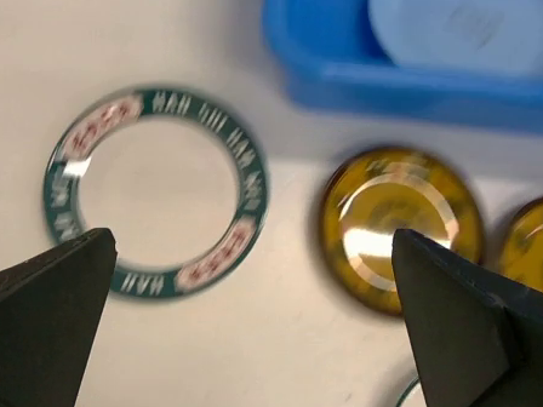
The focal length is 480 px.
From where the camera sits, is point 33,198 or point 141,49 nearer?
point 33,198

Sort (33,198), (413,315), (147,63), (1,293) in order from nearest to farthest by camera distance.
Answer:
1. (1,293)
2. (413,315)
3. (33,198)
4. (147,63)

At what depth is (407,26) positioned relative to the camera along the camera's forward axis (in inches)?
17.27

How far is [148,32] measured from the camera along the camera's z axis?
16.93 inches

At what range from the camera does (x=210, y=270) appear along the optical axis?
38.7 centimetres

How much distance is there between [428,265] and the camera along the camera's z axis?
11.7 cm

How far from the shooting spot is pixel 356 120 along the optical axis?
0.431 meters

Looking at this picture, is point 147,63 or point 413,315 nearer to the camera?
point 413,315

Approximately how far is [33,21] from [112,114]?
117 mm

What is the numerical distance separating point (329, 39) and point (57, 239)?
0.971 feet

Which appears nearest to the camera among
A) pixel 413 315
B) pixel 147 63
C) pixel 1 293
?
pixel 1 293

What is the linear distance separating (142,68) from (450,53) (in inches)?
11.22

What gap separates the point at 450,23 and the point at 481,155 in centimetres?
13.1

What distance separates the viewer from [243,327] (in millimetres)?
381

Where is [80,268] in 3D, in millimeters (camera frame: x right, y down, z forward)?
(-49, 17, 122)

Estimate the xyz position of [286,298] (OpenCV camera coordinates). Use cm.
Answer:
(1.3, 7.7, 39.0)

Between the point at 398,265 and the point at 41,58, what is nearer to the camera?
the point at 398,265

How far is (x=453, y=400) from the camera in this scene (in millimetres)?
103

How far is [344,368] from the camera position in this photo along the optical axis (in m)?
0.382

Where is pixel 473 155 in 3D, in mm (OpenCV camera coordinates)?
(188, -45, 435)

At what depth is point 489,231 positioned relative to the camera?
0.419 m

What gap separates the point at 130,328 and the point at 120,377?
36 mm

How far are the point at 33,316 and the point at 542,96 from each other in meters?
0.331
